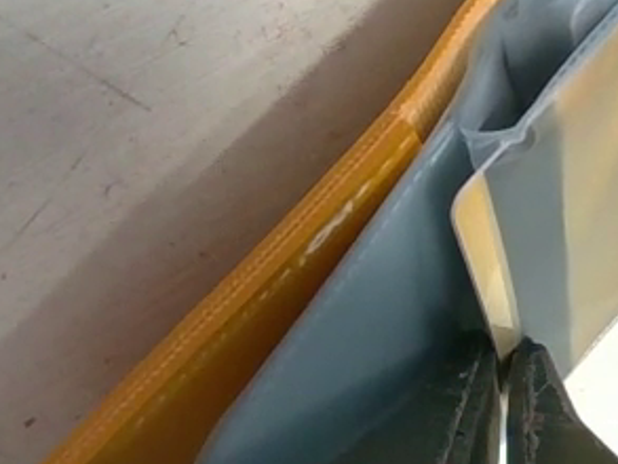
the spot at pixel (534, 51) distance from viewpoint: 0.12 meters
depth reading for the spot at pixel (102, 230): 0.11 meters
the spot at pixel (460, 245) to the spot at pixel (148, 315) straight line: 0.04 meters
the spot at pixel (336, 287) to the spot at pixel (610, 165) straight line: 0.05 meters
